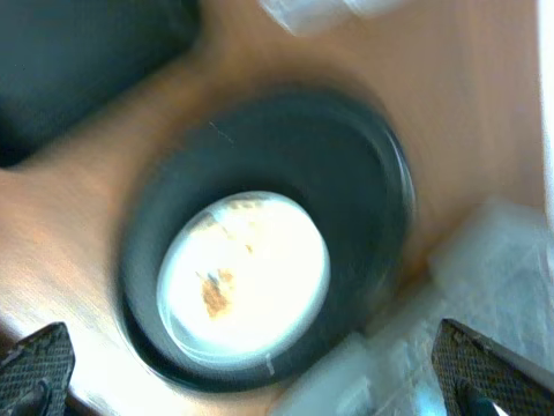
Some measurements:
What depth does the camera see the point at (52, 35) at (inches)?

It's about 10.1 inches away.

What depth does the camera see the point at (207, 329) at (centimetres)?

Estimated at 38.8 centimetres.

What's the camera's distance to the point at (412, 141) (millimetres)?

I'd estimate 465 millimetres.

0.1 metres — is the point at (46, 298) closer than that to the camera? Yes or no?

no

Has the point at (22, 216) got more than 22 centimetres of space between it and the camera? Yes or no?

yes

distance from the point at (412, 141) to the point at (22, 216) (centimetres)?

About 41.8 centimetres apart.

